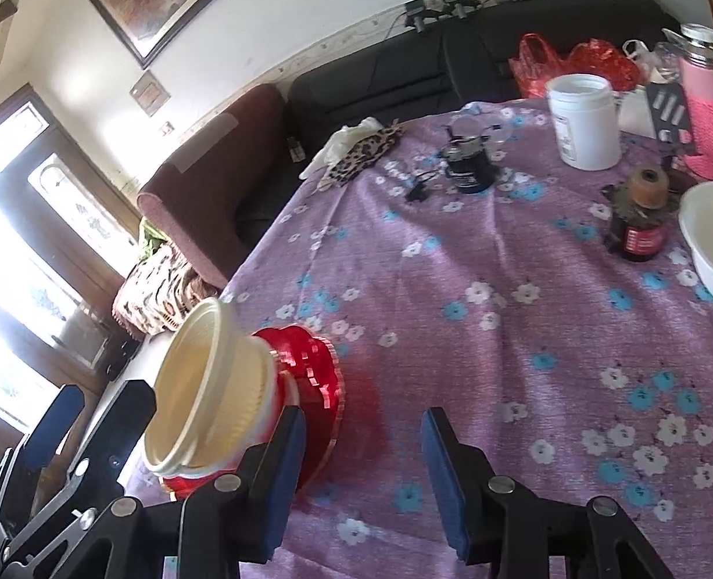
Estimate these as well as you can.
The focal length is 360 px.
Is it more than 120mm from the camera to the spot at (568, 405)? Yes.
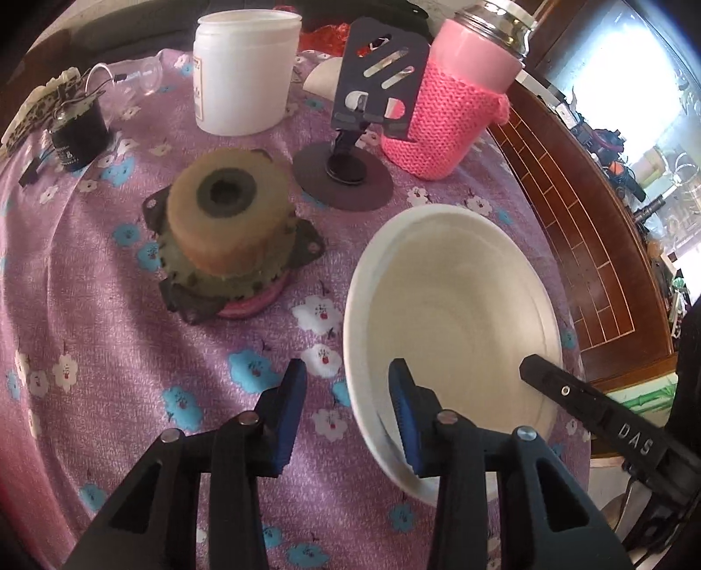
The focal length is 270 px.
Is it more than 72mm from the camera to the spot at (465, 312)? Yes.
